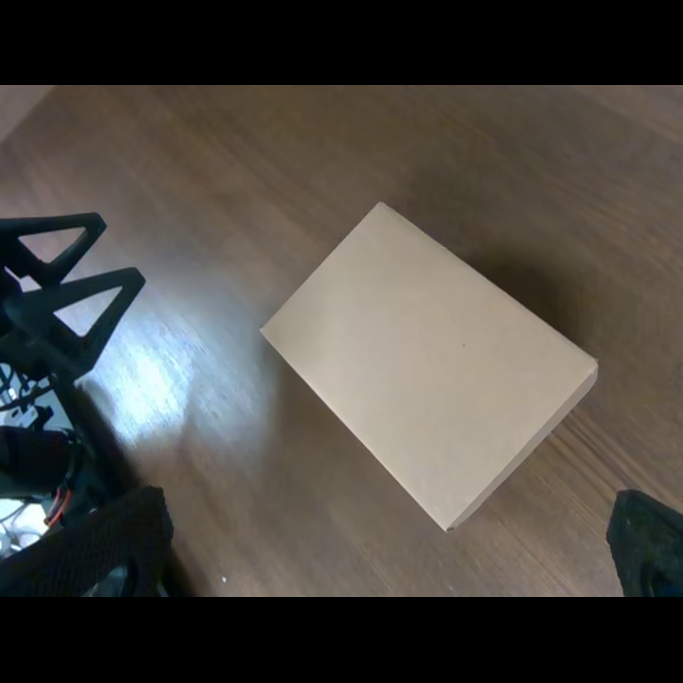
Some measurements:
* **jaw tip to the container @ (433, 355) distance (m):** 0.211
